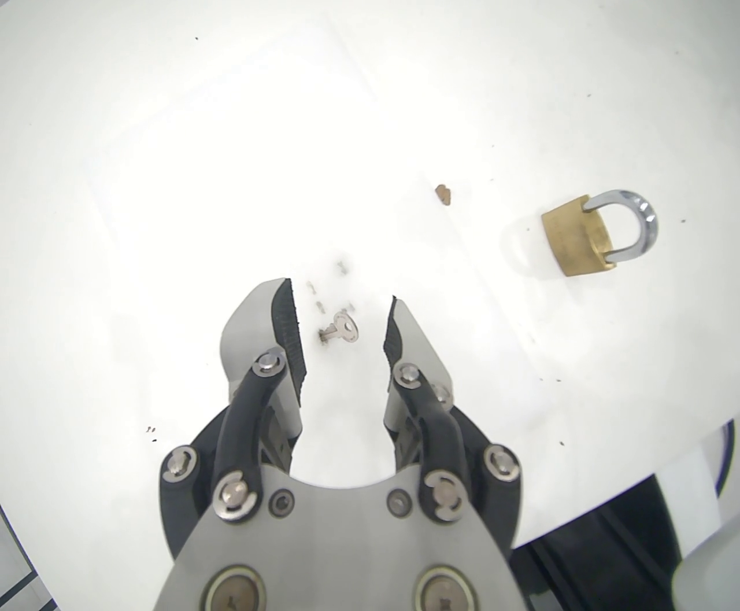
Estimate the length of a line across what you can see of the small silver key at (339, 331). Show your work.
True span ≈ 2.5 cm
Edge pixels: (324, 342), (354, 321)
Apparent span = sqrt((354 - 324)^2 + (342 - 321)^2) = 37 px
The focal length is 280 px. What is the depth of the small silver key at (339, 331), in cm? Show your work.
Distance = focal length * true span / apparent span = 280 * 2.5 / 37 = 18.9 cm
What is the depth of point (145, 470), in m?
0.19
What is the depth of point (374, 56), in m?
0.18
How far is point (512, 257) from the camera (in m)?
0.18
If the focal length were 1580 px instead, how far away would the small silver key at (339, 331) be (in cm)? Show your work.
Distance = focal length * true span / apparent span = 1580 * 2.5 / 37 = 106.8 cm
